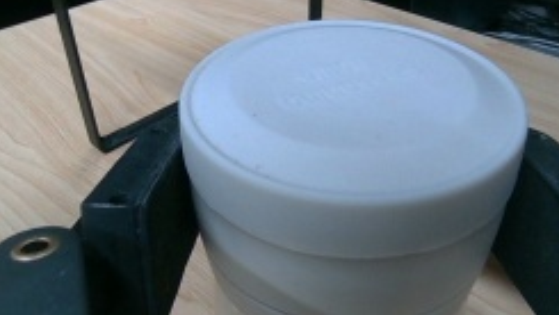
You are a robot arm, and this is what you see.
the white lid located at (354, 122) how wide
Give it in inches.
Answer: 2.1 in.
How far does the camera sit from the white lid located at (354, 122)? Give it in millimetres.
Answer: 76 mm.
